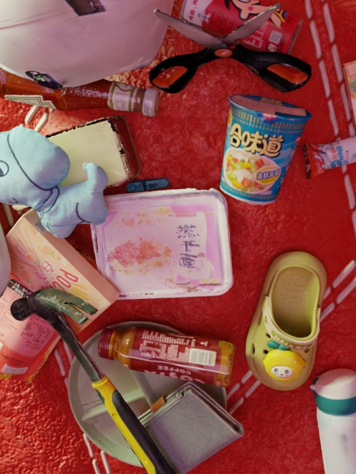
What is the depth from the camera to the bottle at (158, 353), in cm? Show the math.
Edges: (98, 343), (232, 366)
Real span across the view ≈ 17.7 cm
Span in the image = √((232 − 98)² + (366 − 343)²) = 136 px
Focal length ≈ 600 px
Depth = focal length × real span / span in the image = 600 × 17.7 / 136 = 78.1 cm
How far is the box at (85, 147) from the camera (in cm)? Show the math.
Edges: (60, 183), (139, 160)
Real span across the view ≈ 10.3 cm
Span in the image = √((139 − 60)² + (183 − 160)²) = 82 px
Depth = focal length × real span / span in the image = 600 × 10.3 / 82 = 75.4 cm
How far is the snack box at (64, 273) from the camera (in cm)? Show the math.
Edges: (10, 229), (100, 313)
Real span across the view ≈ 15.9 cm
Span in the image = √((100 − 10)² + (313 − 229)²) = 123 px
Depth = focal length × real span / span in the image = 600 × 15.9 / 123 = 77.6 cm
